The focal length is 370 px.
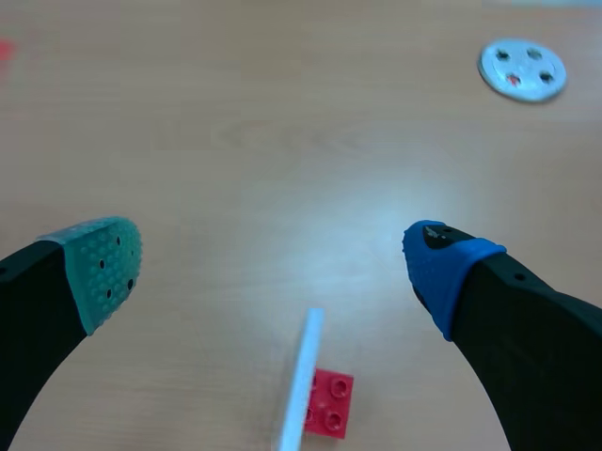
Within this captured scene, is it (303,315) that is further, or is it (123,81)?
(123,81)

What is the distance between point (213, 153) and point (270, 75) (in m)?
0.098

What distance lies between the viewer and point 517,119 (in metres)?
0.326

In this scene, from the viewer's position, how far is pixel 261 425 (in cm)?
21.6

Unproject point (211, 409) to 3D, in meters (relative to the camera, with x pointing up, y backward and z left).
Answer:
(-0.111, -0.219, 0.057)

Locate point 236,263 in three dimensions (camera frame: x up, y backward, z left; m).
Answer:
(-0.028, -0.259, 0.049)

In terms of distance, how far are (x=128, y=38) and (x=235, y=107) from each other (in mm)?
139

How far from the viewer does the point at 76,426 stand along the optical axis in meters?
0.212

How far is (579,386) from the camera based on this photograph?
60mm

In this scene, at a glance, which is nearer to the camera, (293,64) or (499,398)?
(499,398)

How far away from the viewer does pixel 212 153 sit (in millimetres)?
298

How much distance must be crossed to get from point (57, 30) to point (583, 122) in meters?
0.501

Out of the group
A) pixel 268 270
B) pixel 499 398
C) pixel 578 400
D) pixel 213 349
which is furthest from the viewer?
pixel 268 270

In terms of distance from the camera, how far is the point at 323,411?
0.663 ft

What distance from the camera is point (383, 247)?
0.269 metres

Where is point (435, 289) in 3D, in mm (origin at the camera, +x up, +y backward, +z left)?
(-18, -103, -36)

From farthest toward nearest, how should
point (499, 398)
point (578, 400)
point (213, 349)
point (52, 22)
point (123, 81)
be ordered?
point (52, 22), point (123, 81), point (213, 349), point (499, 398), point (578, 400)

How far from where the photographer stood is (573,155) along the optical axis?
31.1 centimetres

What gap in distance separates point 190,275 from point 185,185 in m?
0.073

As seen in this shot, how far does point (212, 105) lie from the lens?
1.047 ft

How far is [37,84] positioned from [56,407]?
0.893 ft

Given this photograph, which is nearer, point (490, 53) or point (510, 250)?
point (510, 250)

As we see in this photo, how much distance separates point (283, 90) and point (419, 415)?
275mm
